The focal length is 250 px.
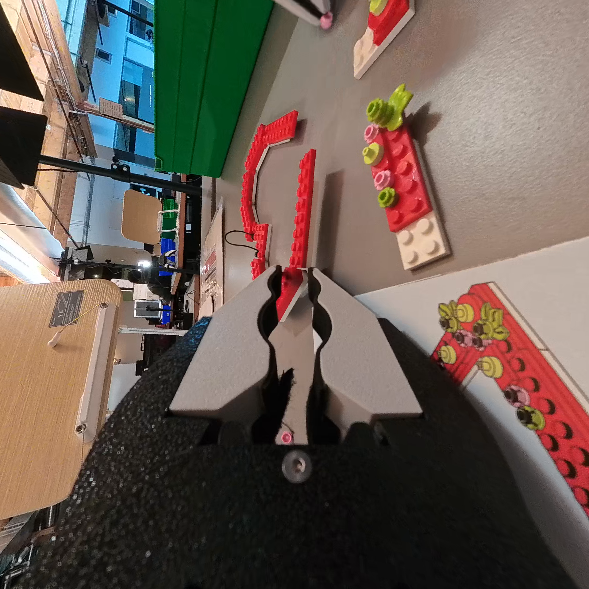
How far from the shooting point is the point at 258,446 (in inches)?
2.07

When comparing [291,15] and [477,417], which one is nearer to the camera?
[477,417]

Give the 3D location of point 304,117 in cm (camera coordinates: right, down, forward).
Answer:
(0.7, -12.7, 17.7)

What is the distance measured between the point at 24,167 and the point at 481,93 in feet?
2.426

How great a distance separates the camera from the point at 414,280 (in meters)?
0.094

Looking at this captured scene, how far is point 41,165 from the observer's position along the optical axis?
487.9 centimetres

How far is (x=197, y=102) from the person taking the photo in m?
0.312

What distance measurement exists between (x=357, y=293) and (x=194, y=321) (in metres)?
1.578

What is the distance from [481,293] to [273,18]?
328 millimetres

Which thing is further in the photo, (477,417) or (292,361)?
(292,361)

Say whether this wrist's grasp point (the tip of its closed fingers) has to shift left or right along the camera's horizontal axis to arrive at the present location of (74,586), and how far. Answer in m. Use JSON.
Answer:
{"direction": "left", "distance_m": 0.033}

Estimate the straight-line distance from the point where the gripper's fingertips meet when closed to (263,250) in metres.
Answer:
0.078

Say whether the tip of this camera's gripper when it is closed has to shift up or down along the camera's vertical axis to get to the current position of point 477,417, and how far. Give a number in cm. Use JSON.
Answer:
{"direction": "down", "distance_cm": 4.6}

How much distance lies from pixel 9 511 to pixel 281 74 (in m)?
0.559

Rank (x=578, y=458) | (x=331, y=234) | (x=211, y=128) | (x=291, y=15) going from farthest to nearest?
1. (x=211, y=128)
2. (x=291, y=15)
3. (x=331, y=234)
4. (x=578, y=458)

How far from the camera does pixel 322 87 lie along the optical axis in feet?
0.519

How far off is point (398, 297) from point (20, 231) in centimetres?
551.1

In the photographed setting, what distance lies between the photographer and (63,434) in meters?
0.335

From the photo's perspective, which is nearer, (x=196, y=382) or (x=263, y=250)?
(x=196, y=382)

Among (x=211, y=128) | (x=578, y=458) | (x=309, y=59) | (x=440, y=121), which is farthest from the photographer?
(x=211, y=128)

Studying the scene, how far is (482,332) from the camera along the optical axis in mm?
73

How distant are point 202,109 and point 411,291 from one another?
0.370m

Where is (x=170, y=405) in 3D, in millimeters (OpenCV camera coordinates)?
(-32, 29, 64)

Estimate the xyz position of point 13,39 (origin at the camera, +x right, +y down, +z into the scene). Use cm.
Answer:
(-48.4, -44.0, 42.6)

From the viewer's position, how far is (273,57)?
237 mm

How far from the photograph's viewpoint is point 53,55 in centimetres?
440.5

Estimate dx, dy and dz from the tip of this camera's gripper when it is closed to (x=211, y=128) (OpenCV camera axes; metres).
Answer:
(-0.118, -0.221, 0.199)
